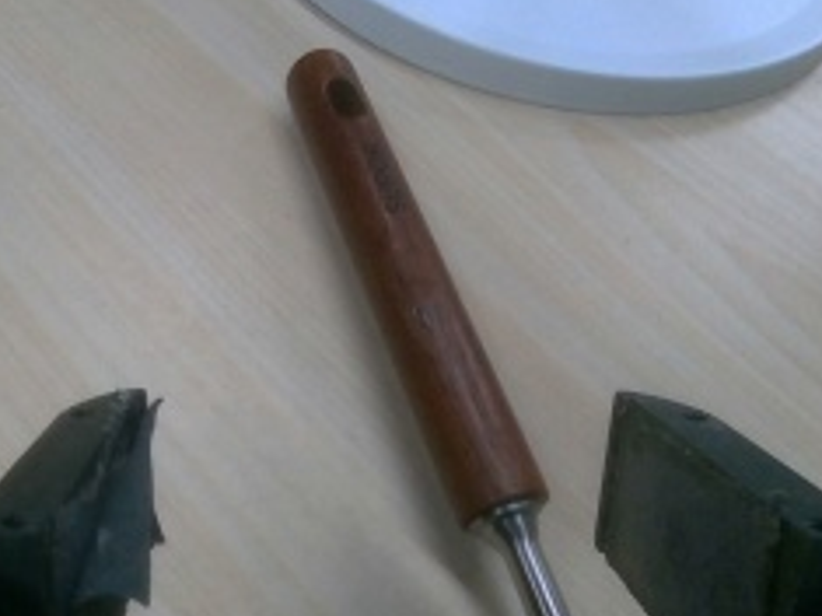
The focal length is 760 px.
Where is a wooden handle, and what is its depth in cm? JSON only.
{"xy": [449, 379], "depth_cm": 14.1}
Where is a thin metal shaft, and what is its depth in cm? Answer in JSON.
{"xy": [512, 519], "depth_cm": 13.1}
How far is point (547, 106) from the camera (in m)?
0.207
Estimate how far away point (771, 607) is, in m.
0.070
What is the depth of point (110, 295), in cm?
16.8
